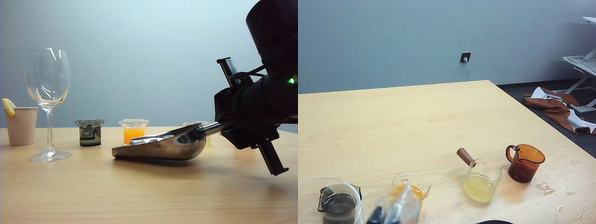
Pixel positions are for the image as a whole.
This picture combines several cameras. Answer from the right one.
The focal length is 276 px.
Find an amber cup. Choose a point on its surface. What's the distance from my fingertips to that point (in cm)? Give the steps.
Where the fingertips would meet: at (384, 218), depth ≈ 9.5 cm
Amber cup: at (525, 163), depth ≈ 55.7 cm
Forward = object depth − fingertip depth = 55.7 − 9.5 = 46.2 cm
Right of the fingertips ≈ 23.7 cm
Down from the fingertips ≈ 7.5 cm
Total distance = √(forward² + right² + down²) = √(46.2² + 23.7² + 7.5²) = 52.5 cm
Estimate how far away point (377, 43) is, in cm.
198.2
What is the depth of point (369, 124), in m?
0.68
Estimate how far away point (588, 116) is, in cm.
275.7
